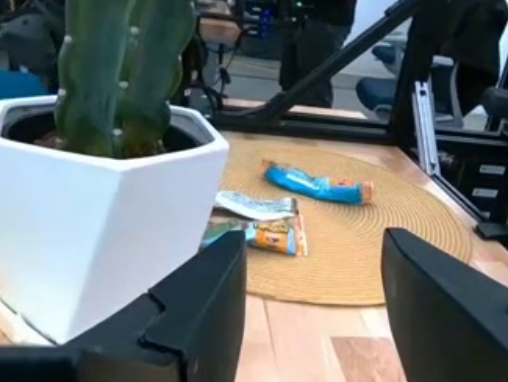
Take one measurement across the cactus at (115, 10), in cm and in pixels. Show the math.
Actual size ~ 6.6 cm
Edge pixels: (67, 1), (194, 25)
Size in pixels = sqrt((194 - 67)**2 + (25 - 1)**2) = 129 px
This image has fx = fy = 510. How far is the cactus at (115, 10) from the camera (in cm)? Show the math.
Depth = focal length * actual size / size in pixels = 510 * 6.6 / 129 = 26.1 cm
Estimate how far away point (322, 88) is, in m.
0.895
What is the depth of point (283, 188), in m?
0.614
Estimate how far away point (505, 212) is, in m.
0.858
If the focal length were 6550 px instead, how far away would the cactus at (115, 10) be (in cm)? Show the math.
Depth = focal length * actual size / size in pixels = 6550 * 6.6 / 129 = 335.1 cm
